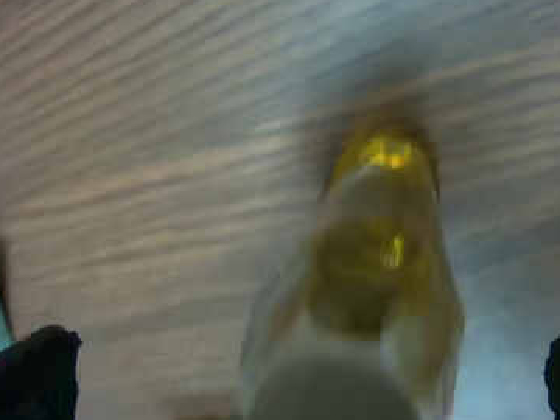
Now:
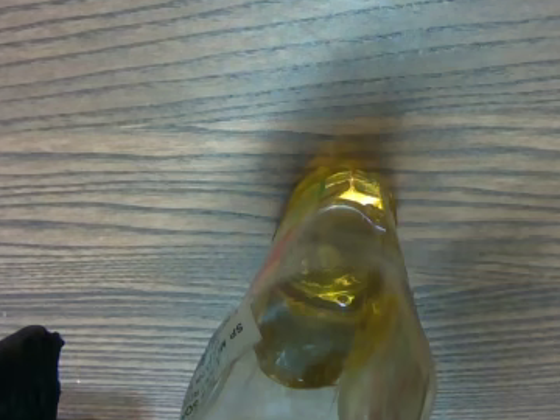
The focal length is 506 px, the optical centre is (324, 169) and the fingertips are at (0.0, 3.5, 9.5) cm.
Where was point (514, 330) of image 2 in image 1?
out of view
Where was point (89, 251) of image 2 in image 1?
[173, 270]
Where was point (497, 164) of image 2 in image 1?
[526, 97]
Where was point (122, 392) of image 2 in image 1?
[232, 389]
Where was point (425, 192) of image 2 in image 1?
[461, 142]
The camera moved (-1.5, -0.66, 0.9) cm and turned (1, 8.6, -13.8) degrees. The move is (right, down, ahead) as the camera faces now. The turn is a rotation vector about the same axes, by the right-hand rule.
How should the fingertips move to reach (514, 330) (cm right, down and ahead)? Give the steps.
Match in image 1: out of view, so can't triangulate
Depth ≈ 21.5 cm
Right of the camera = (x − centre x) × depth ÷ focal length = (514 − 324) × 21.5 ÷ 506 = 8.1 cm
Down from the camera = (y − centre y) × depth ÷ focal length = (330 − 169) × 21.5 ÷ 506 = 6.8 cm
Offset = (right, down, depth) − fingertips = (8.1, 6.8, 21.5) − (0.0, 3.5, 9.5) = (8.1, 3.3, 12.0) cm
Would closing now pinch that exact spot? no
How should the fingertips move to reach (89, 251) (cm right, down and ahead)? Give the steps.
Match in image 1: (173, 270)
Lens distortion: small, but the point shifts too little to triangulate reliably
Depth ≈ 22.1 cm
Right of the camera = (x − centre x) × depth ÷ focal length = (89 − 324) × 22.1 ÷ 506 = -10.3 cm
Down from the camera = (y − centre y) × depth ÷ focal length = (251 − 169) × 22.1 ÷ 506 = 3.6 cm
Offset = (right, down, depth) − fingertips = (-10.3, 3.6, 22.1) − (0.0, 3.5, 9.5) = (-10.3, 0.1, 12.6) cm
Would closing now pinch that exact spot? no
